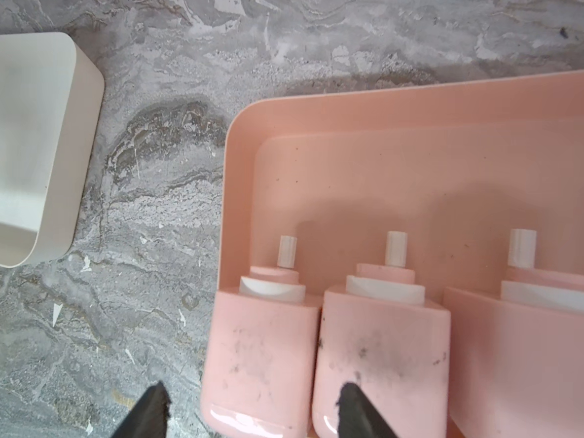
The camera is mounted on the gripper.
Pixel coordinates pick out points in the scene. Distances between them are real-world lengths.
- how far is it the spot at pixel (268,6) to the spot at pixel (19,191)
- 28.0 centimeters
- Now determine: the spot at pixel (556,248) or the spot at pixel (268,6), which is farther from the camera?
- the spot at pixel (268,6)
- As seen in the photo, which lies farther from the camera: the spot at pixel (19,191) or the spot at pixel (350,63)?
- the spot at pixel (19,191)
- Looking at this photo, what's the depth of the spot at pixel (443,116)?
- 21.9 centimeters
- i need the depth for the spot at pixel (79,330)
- 26.4 centimeters
